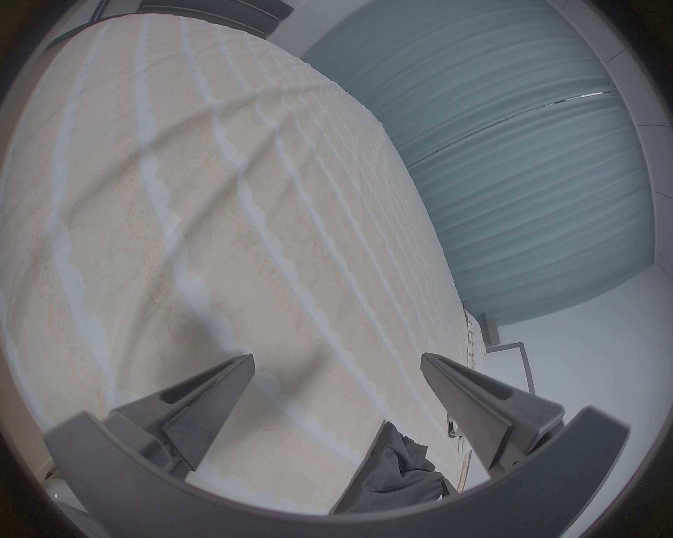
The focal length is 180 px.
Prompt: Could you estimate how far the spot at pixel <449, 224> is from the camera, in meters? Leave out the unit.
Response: 1.314

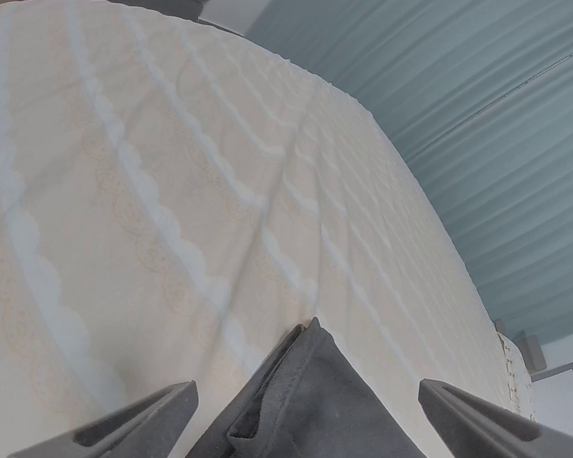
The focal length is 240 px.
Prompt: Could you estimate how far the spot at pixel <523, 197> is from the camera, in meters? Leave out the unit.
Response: 1.063

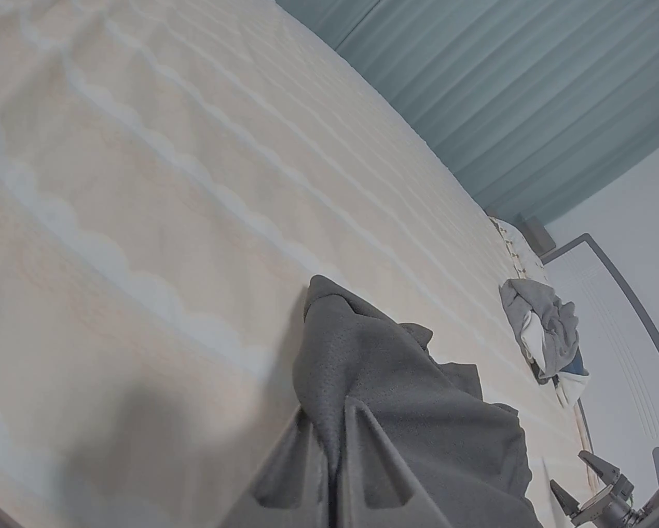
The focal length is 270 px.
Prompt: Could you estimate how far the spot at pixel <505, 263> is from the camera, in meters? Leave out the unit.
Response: 0.887

